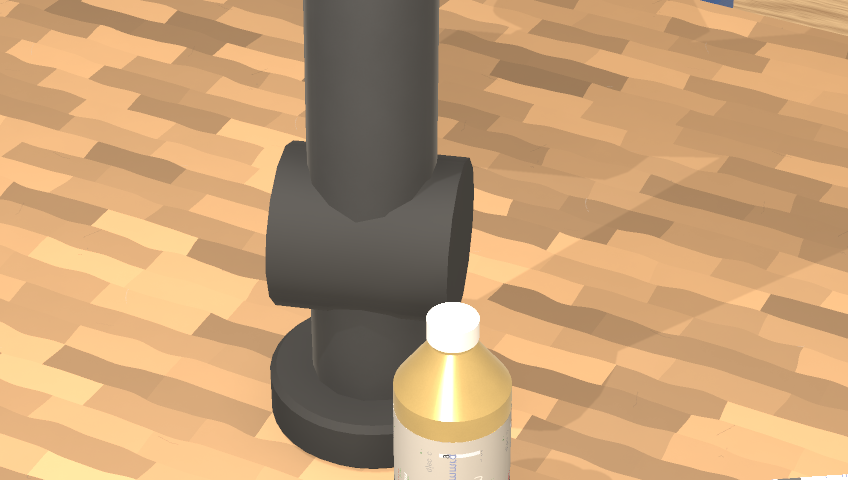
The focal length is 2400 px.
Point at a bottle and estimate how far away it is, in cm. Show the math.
Location: (452, 404)
Edge pixels: (393, 390), (511, 390)
Apparent size = 511 - 393 = 118 px
Actual size: about 6.7 cm
Distance from the camera = focal length * actual size / apparent size = 2400 * 6.7 / 118 = 136.3 cm
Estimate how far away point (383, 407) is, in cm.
147.0
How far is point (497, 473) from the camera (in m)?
1.39
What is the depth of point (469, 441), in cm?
135.8
